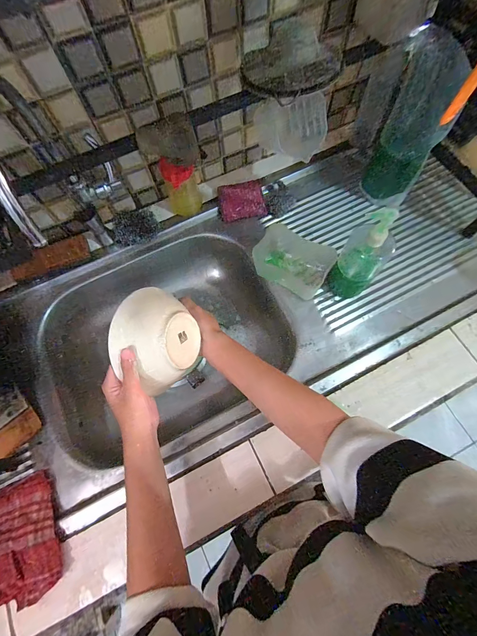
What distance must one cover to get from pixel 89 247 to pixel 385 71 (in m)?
0.64

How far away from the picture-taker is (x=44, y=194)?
515 mm

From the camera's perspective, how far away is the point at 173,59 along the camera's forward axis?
0.43 metres

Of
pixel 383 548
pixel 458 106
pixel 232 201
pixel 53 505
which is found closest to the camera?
pixel 383 548

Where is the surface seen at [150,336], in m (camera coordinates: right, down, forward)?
(-0.120, 0.026, 0.405)

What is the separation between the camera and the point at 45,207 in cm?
54.0

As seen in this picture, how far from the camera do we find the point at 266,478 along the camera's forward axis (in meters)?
0.46

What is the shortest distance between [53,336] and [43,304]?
65mm

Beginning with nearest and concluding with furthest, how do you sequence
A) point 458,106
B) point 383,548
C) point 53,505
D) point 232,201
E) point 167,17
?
point 383,548 → point 458,106 → point 167,17 → point 53,505 → point 232,201

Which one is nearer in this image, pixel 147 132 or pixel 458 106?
pixel 458 106

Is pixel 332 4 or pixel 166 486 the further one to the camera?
pixel 332 4

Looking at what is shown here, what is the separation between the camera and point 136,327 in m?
0.40

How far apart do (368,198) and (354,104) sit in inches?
7.59

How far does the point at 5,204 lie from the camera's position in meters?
0.27

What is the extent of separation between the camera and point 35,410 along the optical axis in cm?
51.6

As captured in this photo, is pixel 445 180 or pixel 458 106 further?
pixel 445 180

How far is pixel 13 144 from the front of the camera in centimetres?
43.0

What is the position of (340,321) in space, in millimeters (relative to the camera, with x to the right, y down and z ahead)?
(192, 6, 553)

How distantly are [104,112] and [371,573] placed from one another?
63.1cm

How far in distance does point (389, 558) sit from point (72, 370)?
603 mm

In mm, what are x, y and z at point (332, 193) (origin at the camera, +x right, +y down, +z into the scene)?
(206, -272, 643)

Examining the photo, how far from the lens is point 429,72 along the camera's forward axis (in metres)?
0.44

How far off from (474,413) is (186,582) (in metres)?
1.65
